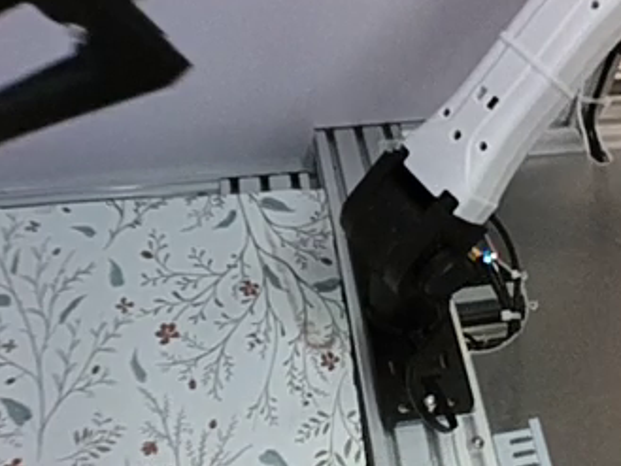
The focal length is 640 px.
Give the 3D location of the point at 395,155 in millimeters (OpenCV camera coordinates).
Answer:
(54, -49, 404)

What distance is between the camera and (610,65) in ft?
1.926

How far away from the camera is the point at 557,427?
45.3cm

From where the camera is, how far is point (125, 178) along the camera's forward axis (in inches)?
25.01

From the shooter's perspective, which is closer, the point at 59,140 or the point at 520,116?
the point at 520,116

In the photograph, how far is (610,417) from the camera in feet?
1.491

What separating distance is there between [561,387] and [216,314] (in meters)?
0.281

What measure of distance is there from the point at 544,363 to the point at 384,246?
193mm

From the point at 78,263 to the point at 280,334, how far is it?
0.191 meters

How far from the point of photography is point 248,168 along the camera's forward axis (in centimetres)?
66.2

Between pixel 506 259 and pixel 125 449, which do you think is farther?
pixel 506 259

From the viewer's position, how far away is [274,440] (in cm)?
44.6

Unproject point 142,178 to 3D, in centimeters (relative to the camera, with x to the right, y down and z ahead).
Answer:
(-17.1, -5.5, 64.1)

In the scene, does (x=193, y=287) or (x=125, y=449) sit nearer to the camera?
(x=125, y=449)

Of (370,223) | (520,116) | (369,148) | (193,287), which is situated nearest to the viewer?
(520,116)

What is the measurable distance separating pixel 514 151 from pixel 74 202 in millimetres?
406

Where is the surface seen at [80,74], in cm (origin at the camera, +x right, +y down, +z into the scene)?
(-5.0, -3.4, 13.1)

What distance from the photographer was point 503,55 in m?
0.366

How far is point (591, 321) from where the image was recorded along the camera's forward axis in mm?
511

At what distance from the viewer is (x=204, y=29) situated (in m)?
0.542

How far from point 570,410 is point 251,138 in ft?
1.305

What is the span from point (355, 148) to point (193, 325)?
9.74 inches

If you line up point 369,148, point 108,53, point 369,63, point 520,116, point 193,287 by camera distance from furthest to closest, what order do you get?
point 369,148, point 369,63, point 193,287, point 520,116, point 108,53
